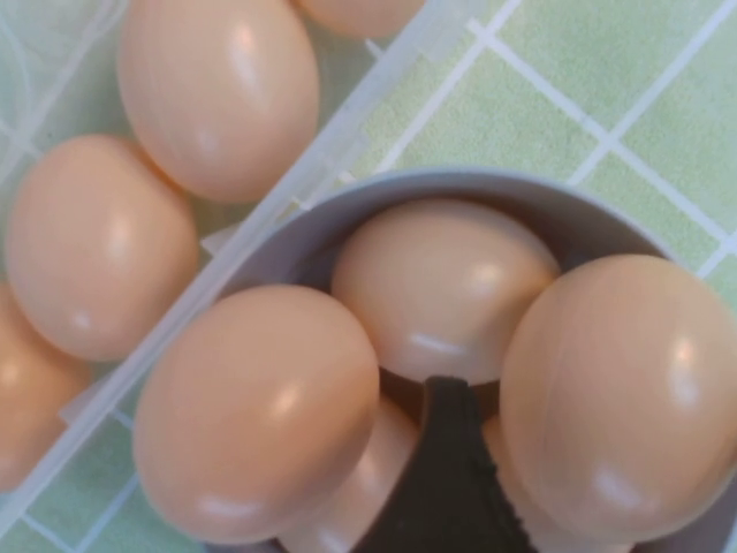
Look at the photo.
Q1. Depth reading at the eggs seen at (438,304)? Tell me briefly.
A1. 5.9 inches or so.

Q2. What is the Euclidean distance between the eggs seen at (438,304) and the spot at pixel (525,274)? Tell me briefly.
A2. approx 0.8 inches

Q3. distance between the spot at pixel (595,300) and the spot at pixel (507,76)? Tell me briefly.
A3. Estimated: 2.9 inches.

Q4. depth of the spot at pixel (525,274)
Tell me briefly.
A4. 6.0 inches or so.

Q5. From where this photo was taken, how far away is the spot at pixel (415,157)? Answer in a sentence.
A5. It's roughly 7.3 inches from the lens.

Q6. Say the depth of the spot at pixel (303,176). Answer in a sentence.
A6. The depth is 5.5 inches.

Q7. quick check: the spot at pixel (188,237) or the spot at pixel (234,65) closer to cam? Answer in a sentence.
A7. Pretty sure it's the spot at pixel (234,65).

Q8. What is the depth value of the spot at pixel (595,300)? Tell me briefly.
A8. 5.1 inches or so.

